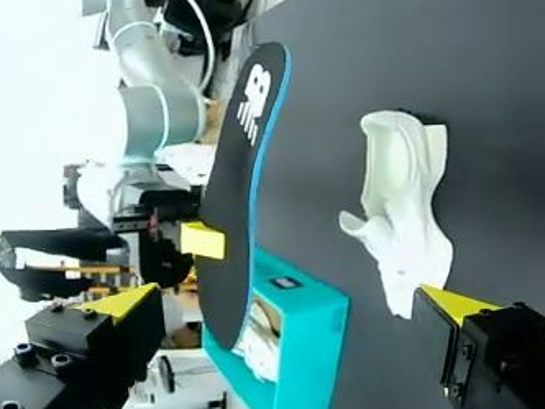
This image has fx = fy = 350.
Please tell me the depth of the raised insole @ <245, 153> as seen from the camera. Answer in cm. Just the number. 25.5
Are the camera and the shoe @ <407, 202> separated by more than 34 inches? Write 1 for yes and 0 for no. 0
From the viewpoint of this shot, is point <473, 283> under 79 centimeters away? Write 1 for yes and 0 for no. 1
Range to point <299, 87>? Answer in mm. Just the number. 746
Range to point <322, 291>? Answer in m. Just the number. 0.634
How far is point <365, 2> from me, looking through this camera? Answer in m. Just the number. 0.559
